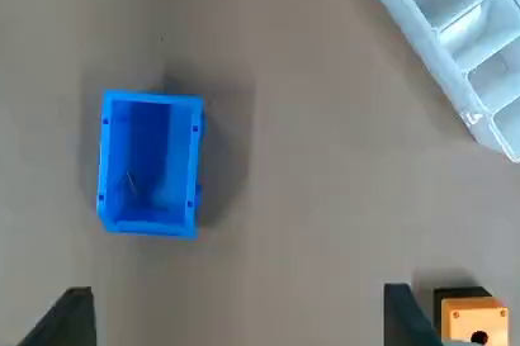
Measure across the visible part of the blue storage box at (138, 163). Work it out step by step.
Real size ≈ 11.3 cm
Edges: (99, 161), (197, 167)
Size in the image = √((197 − 99)² + (167 − 161)²) = 98 px
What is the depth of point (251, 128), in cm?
63.7
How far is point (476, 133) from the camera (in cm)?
62.4
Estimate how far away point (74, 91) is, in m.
0.632
